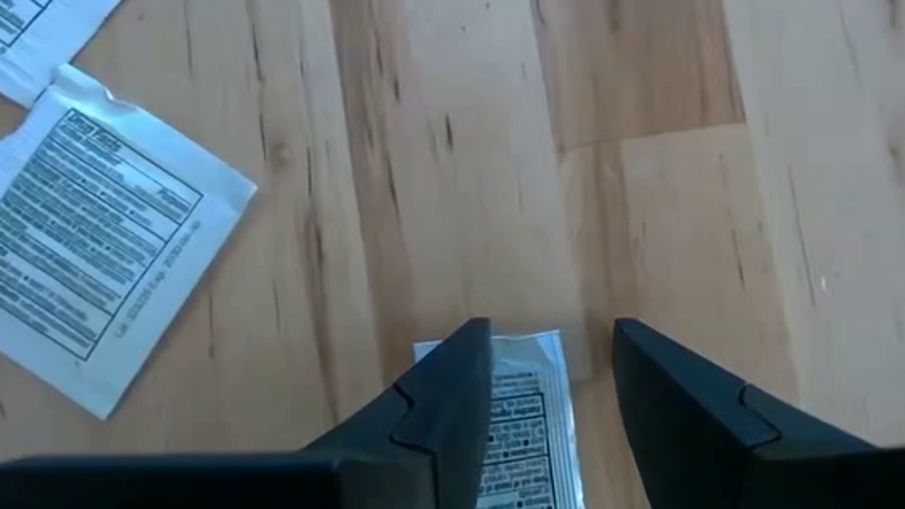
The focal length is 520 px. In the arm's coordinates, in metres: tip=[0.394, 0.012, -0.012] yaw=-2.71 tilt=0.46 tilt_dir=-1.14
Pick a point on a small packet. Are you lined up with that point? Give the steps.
Small packet: pixel (527, 427)
Going straight down, the gripper lands at: (553, 338)
Error right in the picture ≈ -0.006 m
Error up in the picture ≈ -0.019 m
Picture right, in the arm's axes = (cos(yaw), sin(yaw)) = (cos(-2.71), sin(-2.71)) = (-0.908, -0.418)
Picture up, in the arm's axes = (-sin(yaw), cos(yaw)) = (0.418, -0.908)
Move = error right * picture right + error up * picture up = -0.006 * (-0.908, -0.418) + (-0.019) * (0.418, -0.908) = (-0.002, 0.020) m
Goal = tip + move = (0.394, 0.012) + (-0.002, 0.020) = (0.392, 0.032) m
Length of the move = sqrt((-0.002)^2 + 0.020^2) = 0.02010 m
Lined up (within 0.02 m)? 0.02010 >= 0.02, so no
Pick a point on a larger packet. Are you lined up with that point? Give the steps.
Larger packet: pixel (95, 244)
Going straight down, the gripper lands at: (553, 338)
Error right in the picture ≈ -0.098 m
Error up in the picture ≈ 0.019 m
Picture right, in the arm's axes = (cos(yaw), sin(yaw)) = (cos(-2.71), sin(-2.71)) = (-0.908, -0.418)
Picture up, in the arm's axes = (-sin(yaw), cos(yaw)) = (0.418, -0.908)
Move = error right * picture right + error up * picture up = -0.098 * (-0.908, -0.418) + 0.019 * (0.418, -0.908) = (0.097, 0.024) m
Goal = tip + move = (0.394, 0.012) + (0.097, 0.024) = (0.491, 0.036) m
Length of the move = sqrt(0.097^2 + 0.024^2) = 0.100 m
Lined up (within 0.02 m)? 0.100 >= 0.02, so no
